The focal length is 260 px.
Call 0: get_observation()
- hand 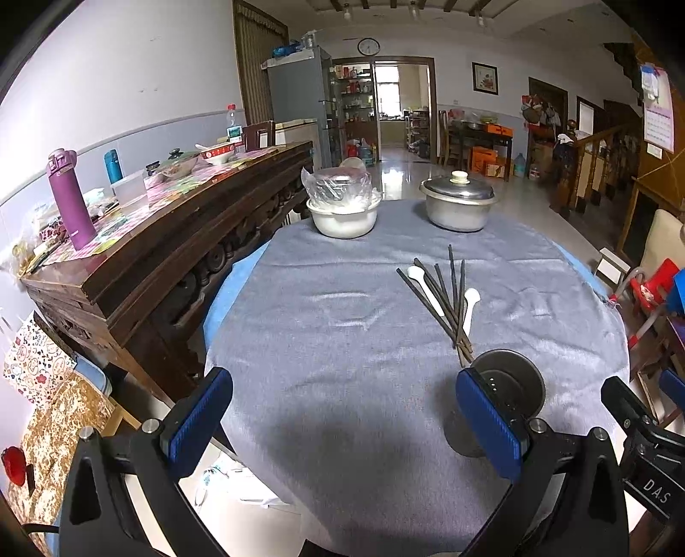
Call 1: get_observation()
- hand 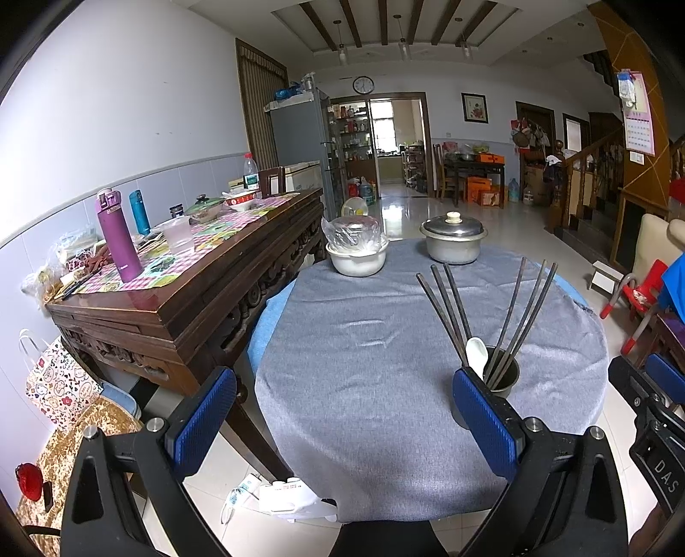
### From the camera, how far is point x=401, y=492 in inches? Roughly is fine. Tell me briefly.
Approximately 10 inches.

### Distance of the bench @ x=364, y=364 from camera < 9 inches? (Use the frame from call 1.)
No.

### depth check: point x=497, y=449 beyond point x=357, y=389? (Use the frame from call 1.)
No.

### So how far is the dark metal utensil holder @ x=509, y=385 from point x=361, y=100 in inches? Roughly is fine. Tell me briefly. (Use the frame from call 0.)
Roughly 190 inches in a straight line.

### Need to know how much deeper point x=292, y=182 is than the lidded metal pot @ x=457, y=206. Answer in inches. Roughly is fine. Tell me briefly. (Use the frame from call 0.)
Something like 11 inches.

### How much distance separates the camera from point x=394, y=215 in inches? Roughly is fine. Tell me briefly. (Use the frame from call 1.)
Approximately 137 inches.

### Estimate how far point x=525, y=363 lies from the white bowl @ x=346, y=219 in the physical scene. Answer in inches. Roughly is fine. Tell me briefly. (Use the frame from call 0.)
19 inches

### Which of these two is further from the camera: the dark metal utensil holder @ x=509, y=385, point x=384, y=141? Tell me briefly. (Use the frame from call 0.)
Point x=384, y=141 is deeper.

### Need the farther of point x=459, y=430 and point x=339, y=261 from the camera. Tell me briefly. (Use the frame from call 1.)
It's point x=339, y=261.

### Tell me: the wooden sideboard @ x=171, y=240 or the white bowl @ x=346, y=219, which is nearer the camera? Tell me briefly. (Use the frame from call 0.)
Should be the wooden sideboard.

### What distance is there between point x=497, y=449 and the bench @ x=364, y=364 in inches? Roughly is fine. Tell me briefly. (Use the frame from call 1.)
Roughly 16 inches.

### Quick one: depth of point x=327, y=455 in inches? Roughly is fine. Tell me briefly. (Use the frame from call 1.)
Roughly 13 inches.

